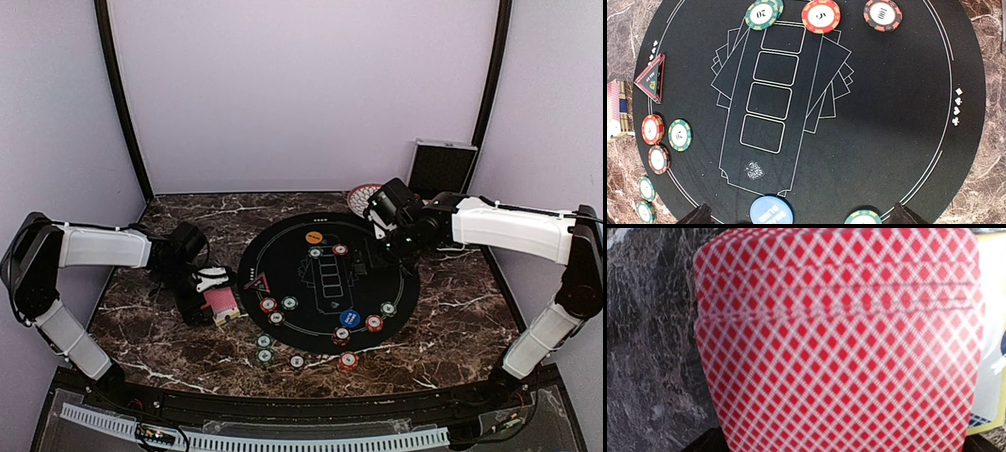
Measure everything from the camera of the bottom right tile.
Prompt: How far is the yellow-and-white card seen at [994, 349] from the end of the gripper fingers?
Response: 0.066 m

